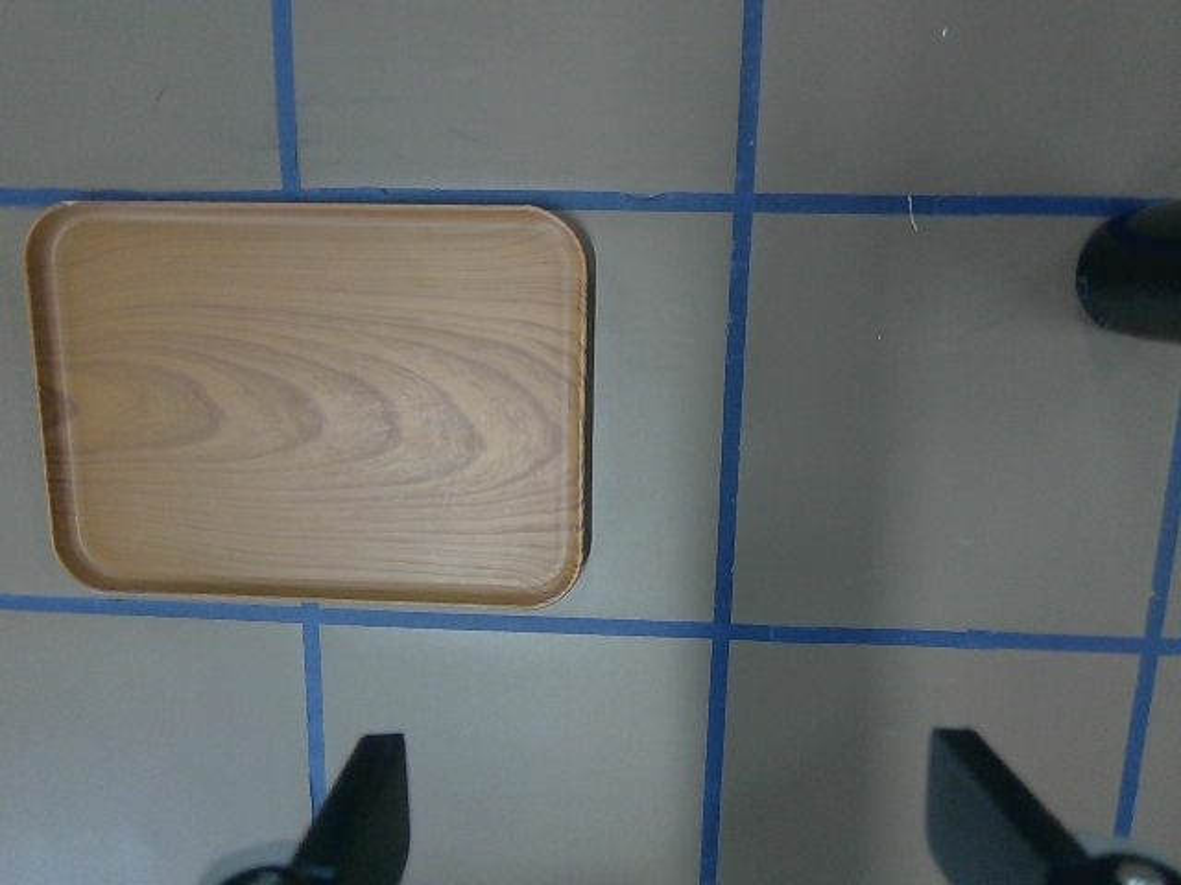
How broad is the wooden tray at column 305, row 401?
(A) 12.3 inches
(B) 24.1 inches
A
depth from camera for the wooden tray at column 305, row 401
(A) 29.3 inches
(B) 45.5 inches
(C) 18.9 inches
C
